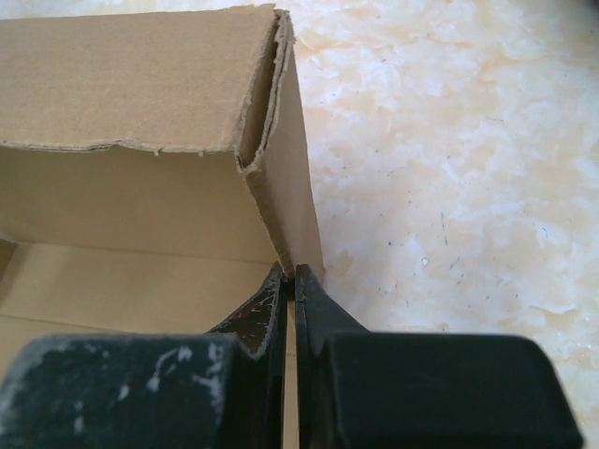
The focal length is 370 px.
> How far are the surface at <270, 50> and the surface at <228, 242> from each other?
~6 inches.
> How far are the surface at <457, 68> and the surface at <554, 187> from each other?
~5 inches.
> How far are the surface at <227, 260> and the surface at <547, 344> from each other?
~8 inches.
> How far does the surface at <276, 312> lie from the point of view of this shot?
~4 inches.
